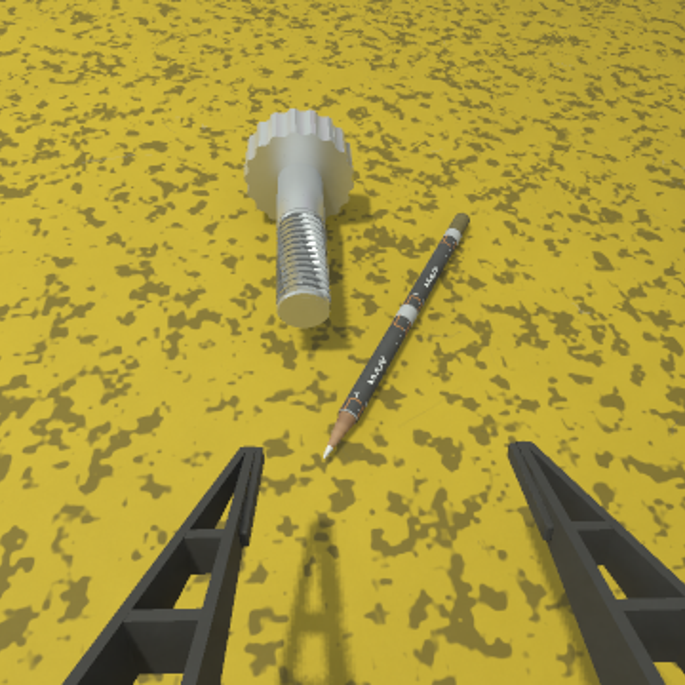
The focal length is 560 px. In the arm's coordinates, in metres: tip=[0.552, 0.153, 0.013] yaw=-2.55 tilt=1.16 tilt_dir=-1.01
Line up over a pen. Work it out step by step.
Pen: at (396, 333)
Spot straight below the gripper: (364, 530)
Error right in the image ≈ 0.015 m
Error up in the image ≈ 0.074 m
Image right, in the arm's axes = (cos(yaw), sin(yaw)) = (cos(-2.55), sin(-2.55)) = (-0.830, -0.558)
Image up, in the arm's axes = (-sin(yaw), cos(yaw)) = (0.558, -0.830)
Move = error right · image right + error up · image up = 0.015 · (-0.830, -0.558) + 0.074 · (0.558, -0.830) = (0.029, -0.070) m
New position = tip + move = (0.552, 0.153) + (0.029, -0.070) = (0.581, 0.083) m
Length of the move = √(0.029² + (-0.070)²) = 0.076 m
Lined up before moving (within 0.02 m)? 0.076 ≥ 0.02, so no
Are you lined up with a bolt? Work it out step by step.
Bolt: at (299, 176)
Spot straight below the gripper: (364, 530)
Error right in the image ≈ -0.026 m
Error up in the image ≈ 0.135 m
Image right, in the arm's axes = (cos(yaw), sin(yaw)) = (cos(-2.55), sin(-2.55)) = (-0.830, -0.558)
Image up, in the arm's axes = (-sin(yaw), cos(yaw)) = (0.558, -0.830)
Move = error right · image right + error up · image up = -0.026 · (-0.830, -0.558) + 0.135 · (0.558, -0.830) = (0.097, -0.098) m
New position = tip + move = (0.552, 0.153) + (0.097, -0.098) = (0.649, 0.055) m
Length of the move = √(0.097² + (-0.098)²) = 0.138 m
Lined up (within 0.02 m)? 0.138 ≥ 0.02, so no
